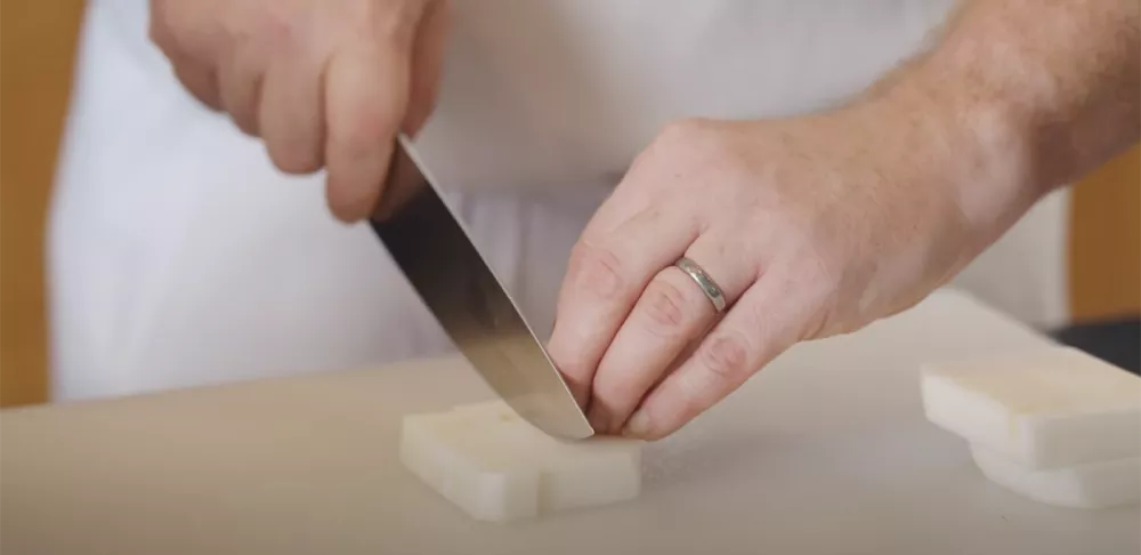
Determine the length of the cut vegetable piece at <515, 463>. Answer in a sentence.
It measures roughly 0.081 m.
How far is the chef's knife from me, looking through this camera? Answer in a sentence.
It's roughly 0.661 m from the lens.
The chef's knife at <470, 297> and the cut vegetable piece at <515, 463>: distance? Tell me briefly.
roughly 0.070 m
